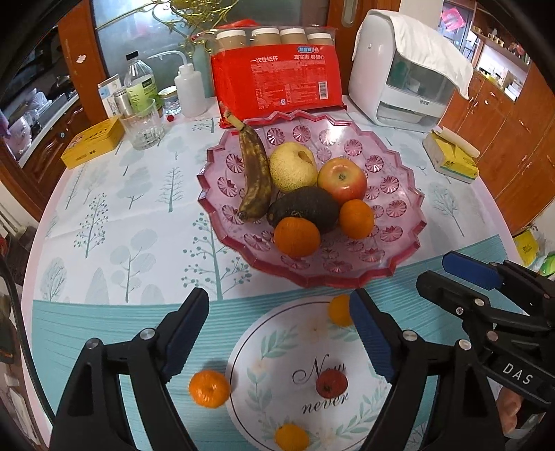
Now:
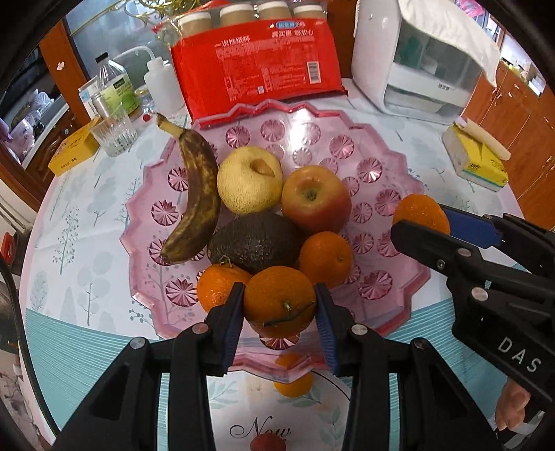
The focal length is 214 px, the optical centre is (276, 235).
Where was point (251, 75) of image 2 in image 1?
[277, 89]
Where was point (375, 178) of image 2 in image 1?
[378, 169]
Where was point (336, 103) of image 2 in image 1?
[339, 115]
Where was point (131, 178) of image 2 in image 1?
[167, 168]
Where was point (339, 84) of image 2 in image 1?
[340, 100]
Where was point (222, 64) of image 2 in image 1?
[255, 77]
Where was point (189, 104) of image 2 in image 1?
[222, 108]
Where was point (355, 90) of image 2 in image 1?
[351, 105]
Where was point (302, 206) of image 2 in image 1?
[337, 184]
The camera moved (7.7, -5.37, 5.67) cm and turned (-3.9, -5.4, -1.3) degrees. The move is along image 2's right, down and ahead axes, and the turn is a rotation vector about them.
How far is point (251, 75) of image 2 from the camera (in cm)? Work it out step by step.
Same point in image 1: (277, 89)
Lens distortion: too large to triangulate
Depth ≈ 26.2 cm
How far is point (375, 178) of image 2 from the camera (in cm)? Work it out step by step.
Same point in image 1: (378, 169)
Lens distortion: too large to triangulate
Depth ≈ 20.2 cm
